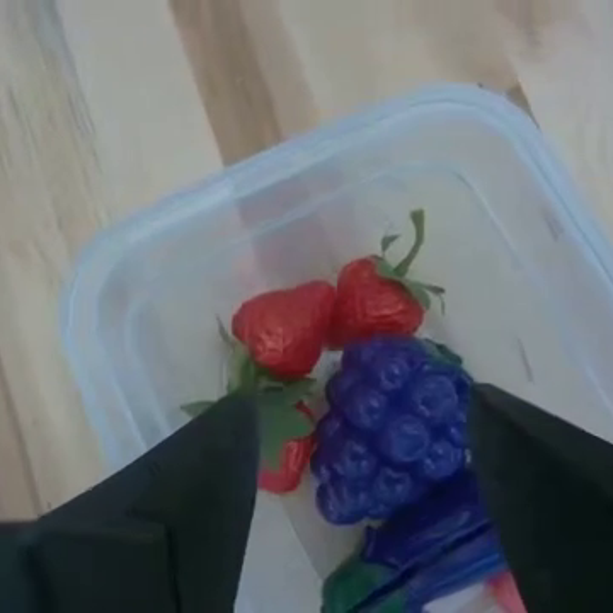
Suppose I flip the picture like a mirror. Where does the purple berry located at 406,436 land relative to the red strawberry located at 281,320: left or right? left
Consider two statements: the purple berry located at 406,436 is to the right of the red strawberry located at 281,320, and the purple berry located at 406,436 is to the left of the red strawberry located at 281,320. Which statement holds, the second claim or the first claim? the first claim
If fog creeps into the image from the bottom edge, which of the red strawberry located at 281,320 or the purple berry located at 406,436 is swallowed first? the purple berry
